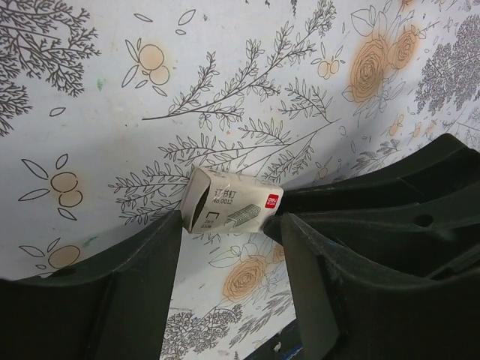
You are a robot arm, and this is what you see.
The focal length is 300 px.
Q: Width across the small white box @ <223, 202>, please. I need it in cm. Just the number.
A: 3.2
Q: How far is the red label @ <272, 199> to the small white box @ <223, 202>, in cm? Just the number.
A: 3.5
